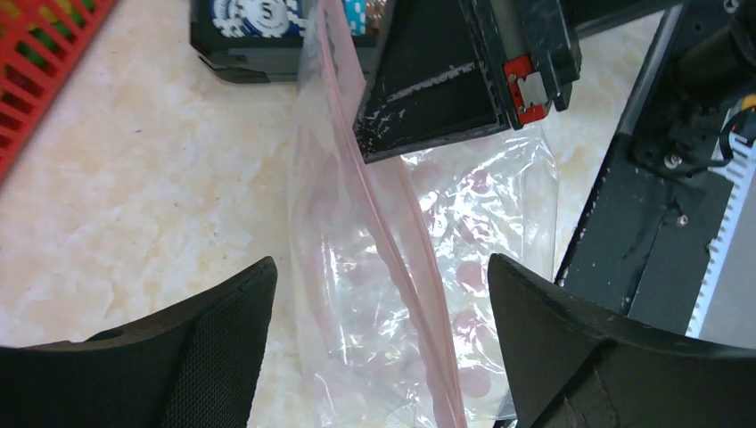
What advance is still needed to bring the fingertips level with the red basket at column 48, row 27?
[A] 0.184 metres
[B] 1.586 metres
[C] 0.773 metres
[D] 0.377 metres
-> A
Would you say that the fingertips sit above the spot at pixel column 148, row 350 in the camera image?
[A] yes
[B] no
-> A
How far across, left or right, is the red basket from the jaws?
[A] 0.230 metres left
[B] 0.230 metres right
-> A
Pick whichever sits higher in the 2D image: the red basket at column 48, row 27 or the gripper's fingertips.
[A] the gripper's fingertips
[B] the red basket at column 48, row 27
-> B
